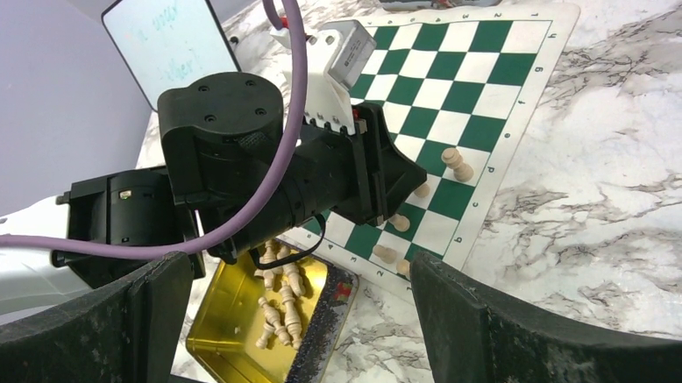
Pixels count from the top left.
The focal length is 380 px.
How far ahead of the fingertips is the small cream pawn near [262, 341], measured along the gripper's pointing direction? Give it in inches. Around 3.6 inches.
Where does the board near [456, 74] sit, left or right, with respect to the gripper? Right.
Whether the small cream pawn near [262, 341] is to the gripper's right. No.
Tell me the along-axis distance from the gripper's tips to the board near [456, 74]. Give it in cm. Around 31.0 centimeters.
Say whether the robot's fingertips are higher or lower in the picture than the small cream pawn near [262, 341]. Higher.
